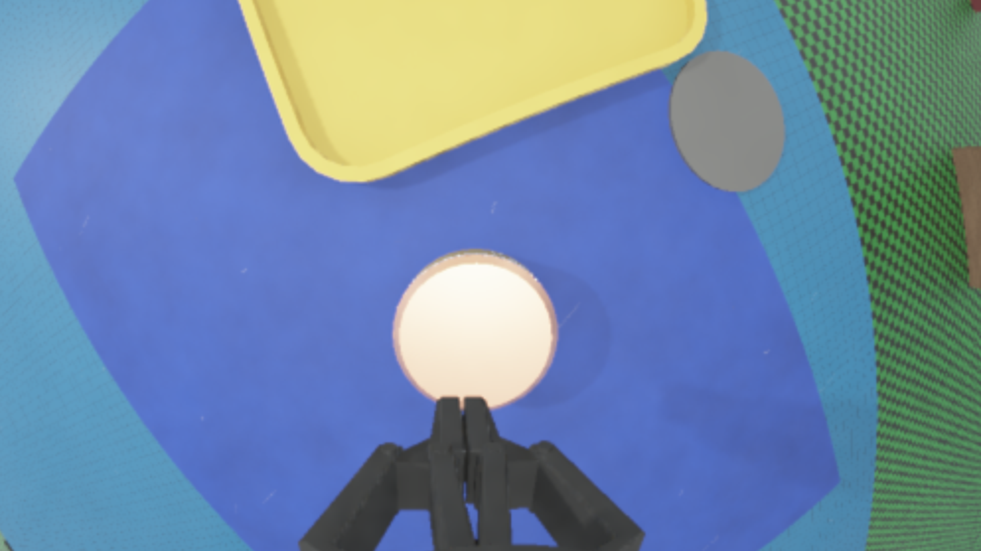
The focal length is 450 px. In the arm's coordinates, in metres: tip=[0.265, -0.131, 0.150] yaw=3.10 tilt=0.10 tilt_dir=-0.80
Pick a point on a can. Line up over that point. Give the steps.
Can: at (474, 328)
Where the gripper would land: (463, 358)
Offset right in the image ≈ 0.005 m
Offset up in the image ≈ 0.015 m
Image right, in the arm's axes = (cos(yaw), sin(yaw)) = (cos(3.10), sin(3.10)) = (-0.999, 0.042)
Image up, in the arm's axes = (-sin(yaw), cos(yaw)) = (-0.042, -0.999)
Move = offset right × image right + offset up × image up = 0.005 × (-0.999, 0.042) + 0.015 × (-0.042, -0.999) = (-0.006, -0.015) m
Target = tip + move = (0.265, -0.131) + (-0.006, -0.015) = (0.259, -0.146) m
Distance to move = √((-0.006)² + (-0.015)²) = 0.016 m
Lined up to begin with (within 0.02 m)? 0.016 < 0.02, so yes
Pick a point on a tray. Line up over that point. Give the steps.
Tray: at (454, 26)
Where the gripper would land: (463, 358)
Offset right in the image ≈ -0.007 m
Offset up in the image ≈ 0.179 m
Image right, in the arm's axes = (cos(yaw), sin(yaw)) = (cos(3.10), sin(3.10)) = (-0.999, 0.042)
Image up, in the arm's axes = (-sin(yaw), cos(yaw)) = (-0.042, -0.999)
Move = offset right × image right + offset up × image up = -0.007 × (-0.999, 0.042) + 0.179 × (-0.042, -0.999) = (-0.001, -0.179) m
Target = tip + move = (0.265, -0.131) + (-0.001, -0.179) = (0.264, -0.310) m
Distance to move = √((-0.001)² + (-0.179)²) = 0.179 m
Lined up to begin with (within 0.02 m)? 0.179 ≥ 0.02, so no
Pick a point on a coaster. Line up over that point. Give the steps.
Coaster: at (725, 121)
Where the gripper would land: (463, 358)
Offset right in the image ≈ 0.159 m
Offset up in the image ≈ 0.134 m
Image right, in the arm's axes = (cos(yaw), sin(yaw)) = (cos(3.10), sin(3.10)) = (-0.999, 0.042)
Image up, in the arm's axes = (-sin(yaw), cos(yaw)) = (-0.042, -0.999)
Move = offset right × image right + offset up × image up = 0.159 × (-0.999, 0.042) + 0.134 × (-0.042, -0.999) = (-0.164, -0.127) m
Target = tip + move = (0.265, -0.131) + (-0.164, -0.127) = (0.101, -0.258) m
Distance to move = √((-0.164)² + (-0.127)²) = 0.207 m
Lined up to begin with (within 0.02 m)? 0.207 ≥ 0.02, so no
